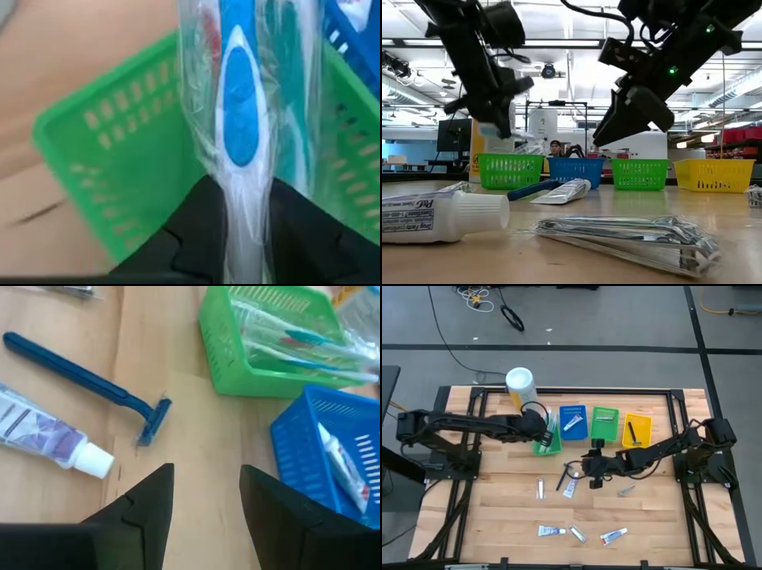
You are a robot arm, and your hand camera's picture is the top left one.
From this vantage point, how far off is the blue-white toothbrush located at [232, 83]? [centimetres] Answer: 10.3cm
